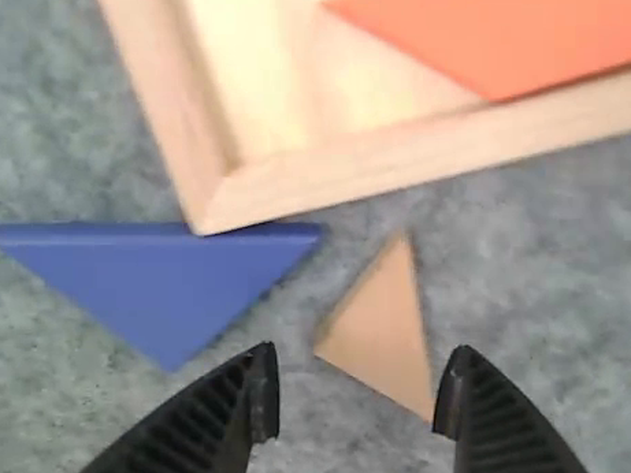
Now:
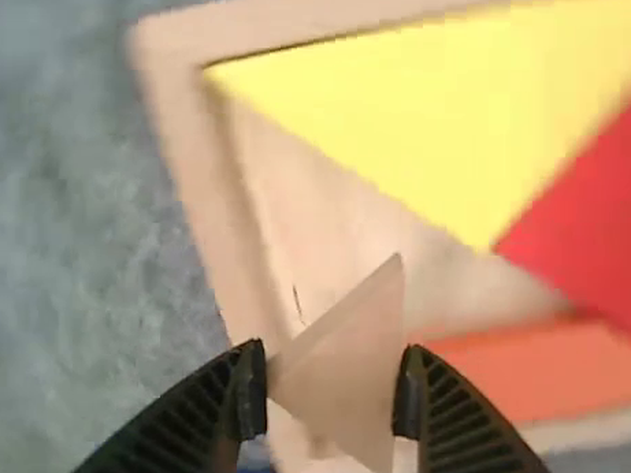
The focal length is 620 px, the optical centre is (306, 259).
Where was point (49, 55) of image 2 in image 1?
out of view
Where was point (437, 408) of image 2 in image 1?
on the gripper
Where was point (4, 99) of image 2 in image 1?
out of view
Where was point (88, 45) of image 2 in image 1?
out of view
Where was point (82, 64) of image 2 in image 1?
out of view
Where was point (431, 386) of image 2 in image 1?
on the gripper
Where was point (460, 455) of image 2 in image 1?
on the gripper
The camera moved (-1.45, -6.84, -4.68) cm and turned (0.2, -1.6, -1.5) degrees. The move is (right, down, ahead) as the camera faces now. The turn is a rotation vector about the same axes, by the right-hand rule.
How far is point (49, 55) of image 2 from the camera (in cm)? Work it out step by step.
Match in image 1: out of view, so can't triangulate
Depth ≈ 13.0 cm
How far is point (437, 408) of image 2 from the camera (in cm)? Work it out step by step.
Match in image 1: it moves with the camera, so can't triangulate
Depth ≈ 10.6 cm
